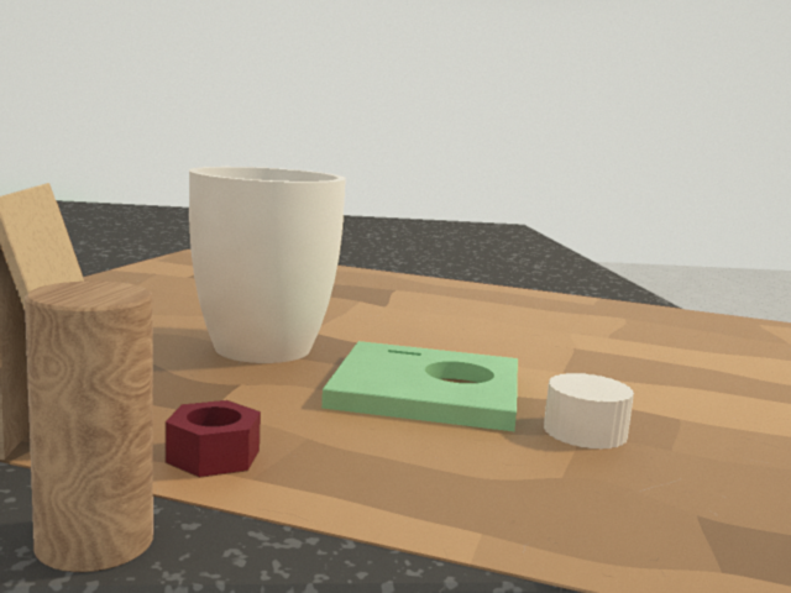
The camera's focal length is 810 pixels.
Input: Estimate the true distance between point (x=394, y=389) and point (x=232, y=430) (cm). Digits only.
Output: 9.8
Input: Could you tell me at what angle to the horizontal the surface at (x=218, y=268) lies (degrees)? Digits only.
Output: 83
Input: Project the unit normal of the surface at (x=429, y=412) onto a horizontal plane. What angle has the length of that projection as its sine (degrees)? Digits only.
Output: 90
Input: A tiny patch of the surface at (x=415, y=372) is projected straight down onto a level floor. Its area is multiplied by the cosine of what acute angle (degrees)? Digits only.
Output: 0
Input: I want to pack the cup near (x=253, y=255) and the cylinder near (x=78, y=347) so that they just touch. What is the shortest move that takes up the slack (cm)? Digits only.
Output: 15.3
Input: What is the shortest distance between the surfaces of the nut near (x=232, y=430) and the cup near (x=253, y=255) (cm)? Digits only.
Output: 9.3
